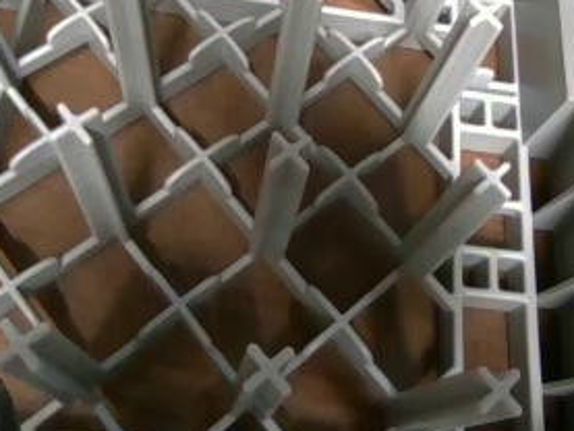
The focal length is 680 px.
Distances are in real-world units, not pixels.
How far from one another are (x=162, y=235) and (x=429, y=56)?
0.140 metres

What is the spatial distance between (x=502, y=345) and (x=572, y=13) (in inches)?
5.06

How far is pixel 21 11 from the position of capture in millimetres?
272

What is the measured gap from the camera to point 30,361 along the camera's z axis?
15.5 centimetres

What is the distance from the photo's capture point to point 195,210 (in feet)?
0.852

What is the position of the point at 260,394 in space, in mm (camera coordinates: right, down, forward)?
(-7, 47, 181)

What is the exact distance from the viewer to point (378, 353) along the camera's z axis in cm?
24.9

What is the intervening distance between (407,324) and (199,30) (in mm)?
147

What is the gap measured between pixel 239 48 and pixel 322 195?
0.228ft

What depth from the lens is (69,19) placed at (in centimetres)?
26.4

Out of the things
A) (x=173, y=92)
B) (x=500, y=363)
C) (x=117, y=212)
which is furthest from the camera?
(x=173, y=92)

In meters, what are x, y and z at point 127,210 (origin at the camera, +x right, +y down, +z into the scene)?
(-0.054, -0.002, 0.234)

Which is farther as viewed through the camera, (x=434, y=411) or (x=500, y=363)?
(x=500, y=363)

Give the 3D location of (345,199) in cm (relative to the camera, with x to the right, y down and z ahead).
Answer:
(2.3, -0.6, 26.4)

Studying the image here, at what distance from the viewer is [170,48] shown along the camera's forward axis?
0.929 ft

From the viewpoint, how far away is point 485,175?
0.175 m

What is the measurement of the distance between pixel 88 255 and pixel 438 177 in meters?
0.139

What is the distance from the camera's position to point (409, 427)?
220 millimetres

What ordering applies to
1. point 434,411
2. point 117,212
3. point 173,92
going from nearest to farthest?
1. point 434,411
2. point 117,212
3. point 173,92

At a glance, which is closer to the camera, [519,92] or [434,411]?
[434,411]

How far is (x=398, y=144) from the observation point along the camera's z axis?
26.8 centimetres

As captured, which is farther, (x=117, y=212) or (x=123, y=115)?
(x=123, y=115)

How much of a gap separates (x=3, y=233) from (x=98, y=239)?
3.7 centimetres
